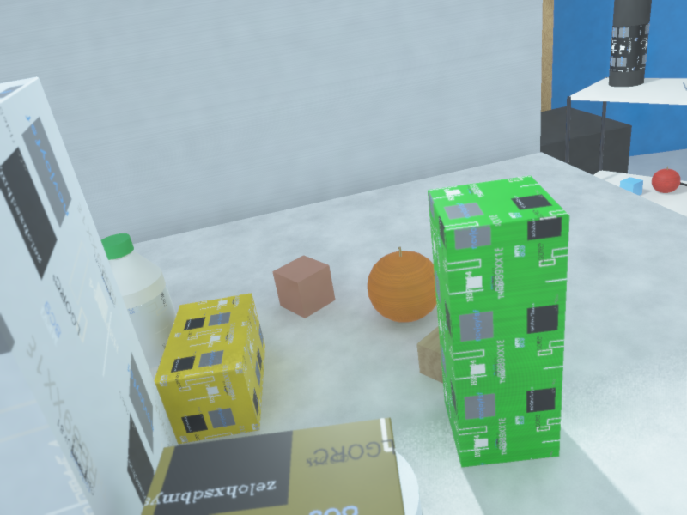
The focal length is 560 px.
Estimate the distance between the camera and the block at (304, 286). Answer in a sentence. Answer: The camera is 608 millimeters from the block at (304, 286).
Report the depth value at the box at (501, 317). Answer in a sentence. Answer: I'd say 349 millimeters.
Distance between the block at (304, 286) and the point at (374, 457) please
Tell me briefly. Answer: Roughly 391 millimeters.
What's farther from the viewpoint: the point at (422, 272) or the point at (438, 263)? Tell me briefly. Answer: The point at (422, 272).
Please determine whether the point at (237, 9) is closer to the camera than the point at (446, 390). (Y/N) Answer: N.
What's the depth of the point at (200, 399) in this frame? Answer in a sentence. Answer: The point at (200, 399) sits about 453 millimeters away.
